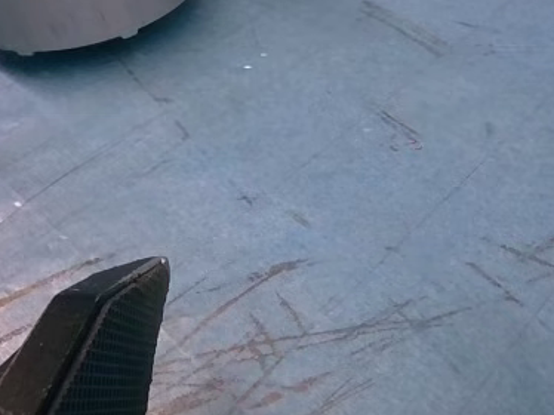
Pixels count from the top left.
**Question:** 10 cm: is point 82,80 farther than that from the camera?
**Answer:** yep

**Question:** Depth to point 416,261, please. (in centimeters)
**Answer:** Point 416,261 is at a depth of 14.1 cm.

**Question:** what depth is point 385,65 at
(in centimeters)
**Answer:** Along the camera's viewing axis, point 385,65 is 19.6 cm out.

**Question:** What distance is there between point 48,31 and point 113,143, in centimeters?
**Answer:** As the crow flies, point 48,31 to point 113,143 is 5.0 cm.

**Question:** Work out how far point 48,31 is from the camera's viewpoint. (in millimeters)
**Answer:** The distance from the camera to point 48,31 is 197 mm.

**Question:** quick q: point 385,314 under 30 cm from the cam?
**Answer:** yep

